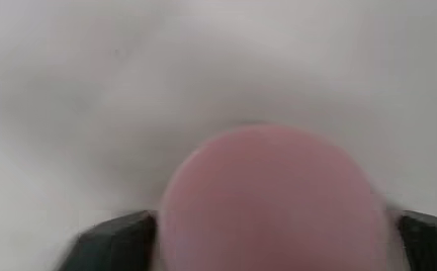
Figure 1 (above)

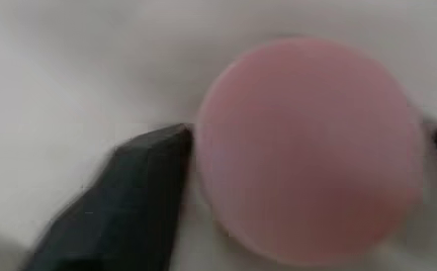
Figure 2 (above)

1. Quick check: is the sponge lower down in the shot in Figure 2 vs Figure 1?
No.
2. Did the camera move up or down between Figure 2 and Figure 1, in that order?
Up.
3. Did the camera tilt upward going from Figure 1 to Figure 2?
No.
